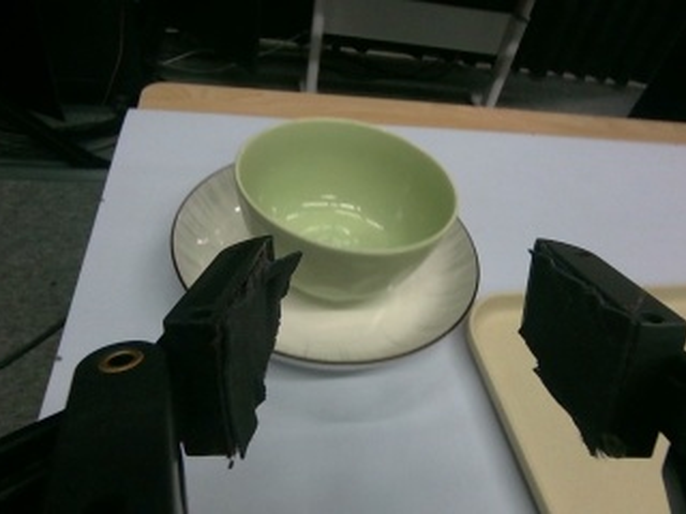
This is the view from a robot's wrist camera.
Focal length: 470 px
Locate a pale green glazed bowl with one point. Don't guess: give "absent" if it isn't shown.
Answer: [350, 204]
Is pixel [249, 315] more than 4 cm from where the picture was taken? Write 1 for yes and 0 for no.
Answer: 1
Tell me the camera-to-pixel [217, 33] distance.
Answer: Pixel [217, 33] lies at roughly 159.0 cm from the camera.
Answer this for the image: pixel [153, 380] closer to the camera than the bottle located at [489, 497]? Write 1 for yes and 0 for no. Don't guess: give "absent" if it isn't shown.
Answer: absent
